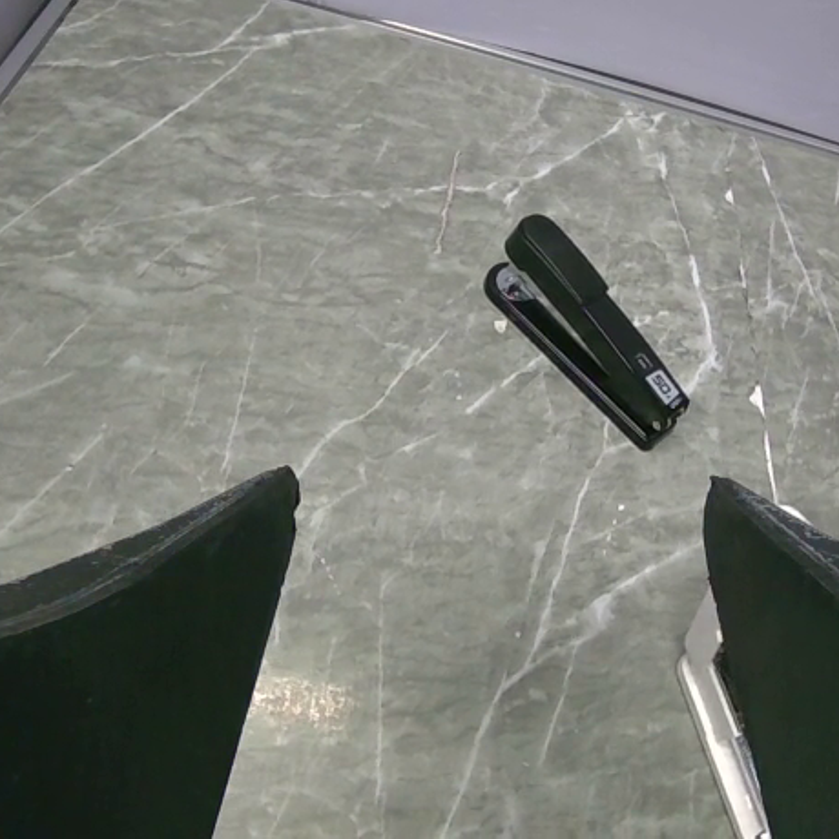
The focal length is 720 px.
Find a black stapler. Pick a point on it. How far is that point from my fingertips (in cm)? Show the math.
Where the fingertips would meet: pixel (498, 490), depth ~ 14.9 cm
Black stapler: pixel (615, 369), depth ~ 41.3 cm
Ahead = object depth - fingertip depth = 41.3 - 14.9 = 26.4 cm
Right of the fingertips ~ 5.7 cm
Down from the fingertips ~ -3.9 cm
Distance = sqrt(ahead**2 + right**2 + down**2) = sqrt(26.4**2 + 5.7**2 + (-3.9)**2) = 27.3 cm
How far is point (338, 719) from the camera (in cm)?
31.2
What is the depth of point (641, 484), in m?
0.42
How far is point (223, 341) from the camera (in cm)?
39.2
